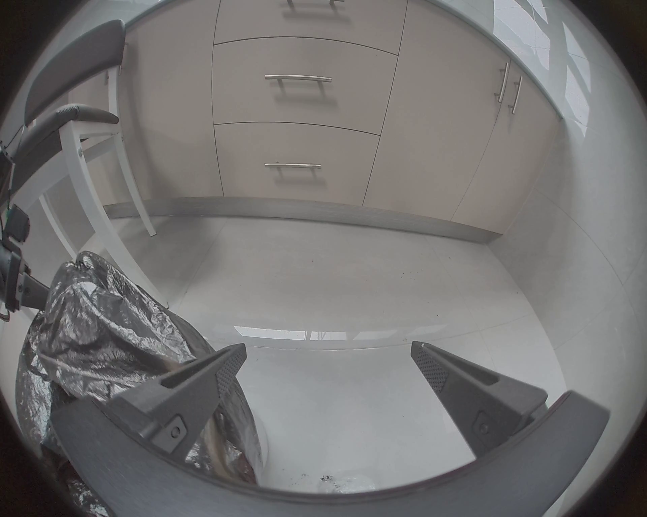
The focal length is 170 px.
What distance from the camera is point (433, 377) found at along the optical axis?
67 mm

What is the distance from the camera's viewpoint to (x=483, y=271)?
0.583m

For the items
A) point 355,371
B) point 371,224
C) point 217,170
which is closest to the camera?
point 355,371

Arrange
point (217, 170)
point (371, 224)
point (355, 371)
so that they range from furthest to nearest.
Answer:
point (371, 224) → point (217, 170) → point (355, 371)

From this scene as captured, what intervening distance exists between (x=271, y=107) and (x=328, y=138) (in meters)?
0.168

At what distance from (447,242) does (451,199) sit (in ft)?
0.806

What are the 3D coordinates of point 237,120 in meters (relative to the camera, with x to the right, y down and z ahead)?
(-0.225, -0.359, 0.349)

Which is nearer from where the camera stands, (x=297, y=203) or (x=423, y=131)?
(x=423, y=131)

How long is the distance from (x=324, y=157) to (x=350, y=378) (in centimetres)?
53.0

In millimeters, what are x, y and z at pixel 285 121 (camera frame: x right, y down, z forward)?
(-98, -347, 366)

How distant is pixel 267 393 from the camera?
25.3 cm

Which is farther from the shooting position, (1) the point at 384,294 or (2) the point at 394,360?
(1) the point at 384,294

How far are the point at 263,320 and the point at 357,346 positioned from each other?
20.7cm

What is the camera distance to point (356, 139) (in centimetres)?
40.4

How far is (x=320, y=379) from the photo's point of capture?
0.930ft

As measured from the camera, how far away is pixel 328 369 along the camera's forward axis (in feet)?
0.979

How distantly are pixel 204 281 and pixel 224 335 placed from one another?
0.538ft

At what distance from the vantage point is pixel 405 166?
0.453 meters

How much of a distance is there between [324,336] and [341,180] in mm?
423

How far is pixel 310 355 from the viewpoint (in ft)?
1.028

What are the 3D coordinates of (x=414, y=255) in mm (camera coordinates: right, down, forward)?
(324, -13, 587)

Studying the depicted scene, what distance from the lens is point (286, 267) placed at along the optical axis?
47.0 centimetres

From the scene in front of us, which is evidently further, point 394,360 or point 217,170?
point 217,170
